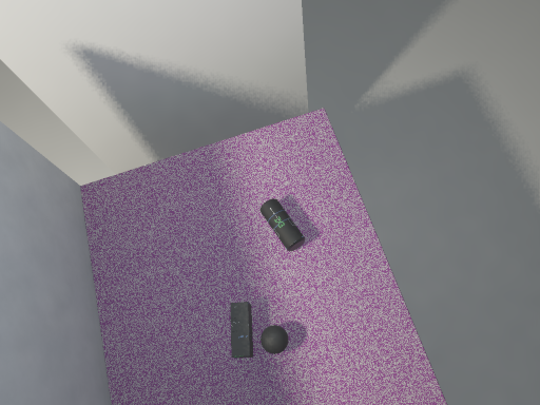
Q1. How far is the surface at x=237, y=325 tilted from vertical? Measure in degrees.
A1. 90°

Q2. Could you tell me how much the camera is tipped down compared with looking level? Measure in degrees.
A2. 67°

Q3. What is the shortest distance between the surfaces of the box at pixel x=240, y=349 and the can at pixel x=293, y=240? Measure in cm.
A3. 15.5 cm

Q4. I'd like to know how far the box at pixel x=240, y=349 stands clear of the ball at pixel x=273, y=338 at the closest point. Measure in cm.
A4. 2.3 cm

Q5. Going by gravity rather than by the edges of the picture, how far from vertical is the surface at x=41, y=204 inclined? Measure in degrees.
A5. 0°

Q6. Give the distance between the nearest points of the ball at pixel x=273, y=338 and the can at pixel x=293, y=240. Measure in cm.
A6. 17.9 cm

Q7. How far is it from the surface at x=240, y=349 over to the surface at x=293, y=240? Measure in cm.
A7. 27.5 cm

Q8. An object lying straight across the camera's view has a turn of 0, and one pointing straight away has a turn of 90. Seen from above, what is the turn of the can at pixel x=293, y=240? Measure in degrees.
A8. 57°

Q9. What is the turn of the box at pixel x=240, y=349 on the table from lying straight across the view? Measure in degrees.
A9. 87°

